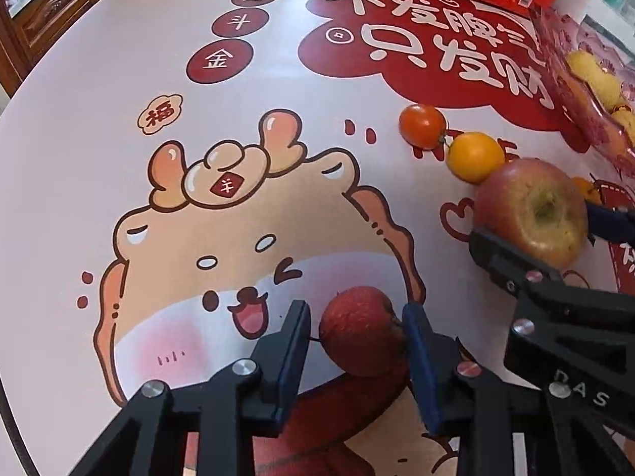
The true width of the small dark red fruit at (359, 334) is 2.8 centimetres.
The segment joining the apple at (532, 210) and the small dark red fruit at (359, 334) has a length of 9.5 centimetres.
